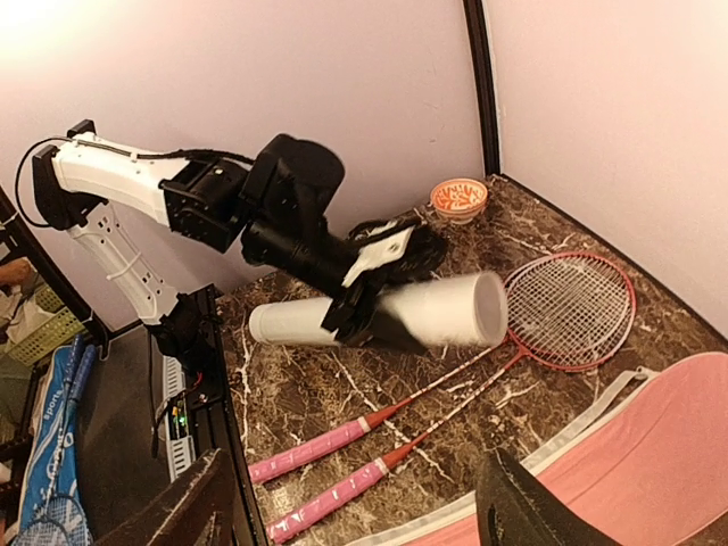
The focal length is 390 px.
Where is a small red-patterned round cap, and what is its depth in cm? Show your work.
Position in the image: (458, 197)
Edge pixels: (430, 201), (487, 201)
Apparent span = 487 − 430 = 57 px
True span ≈ 11.4 cm
Distance = focal length × true span / apparent span = 390 × 11.4 / 57 = 78.0 cm
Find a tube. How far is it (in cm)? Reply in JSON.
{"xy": [455, 309], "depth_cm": 33.2}
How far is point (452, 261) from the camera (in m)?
0.693
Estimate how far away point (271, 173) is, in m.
0.306
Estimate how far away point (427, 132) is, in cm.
81.9
